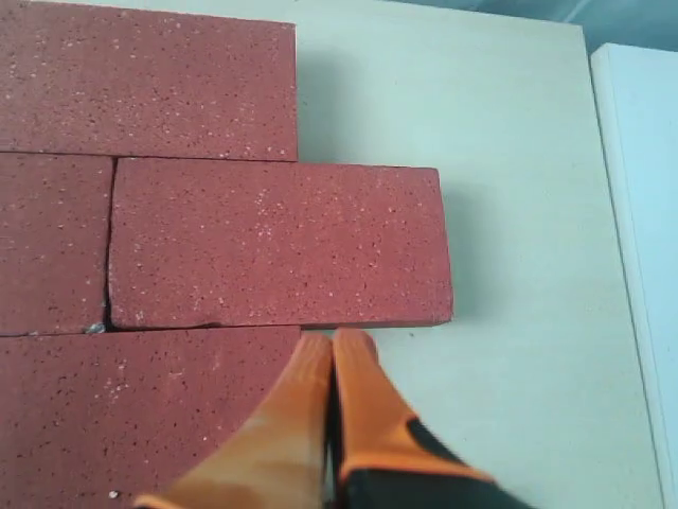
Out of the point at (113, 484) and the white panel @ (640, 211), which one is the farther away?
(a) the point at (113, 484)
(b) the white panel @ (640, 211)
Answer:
b
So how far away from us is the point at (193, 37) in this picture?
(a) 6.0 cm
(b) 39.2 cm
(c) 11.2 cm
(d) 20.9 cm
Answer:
b
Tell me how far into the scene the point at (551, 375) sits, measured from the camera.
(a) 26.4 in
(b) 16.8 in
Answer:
b
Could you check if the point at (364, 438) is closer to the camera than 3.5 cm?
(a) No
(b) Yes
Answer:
a
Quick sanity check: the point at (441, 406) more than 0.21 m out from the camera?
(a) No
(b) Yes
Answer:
b
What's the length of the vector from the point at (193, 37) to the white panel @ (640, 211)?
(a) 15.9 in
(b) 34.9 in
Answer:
a
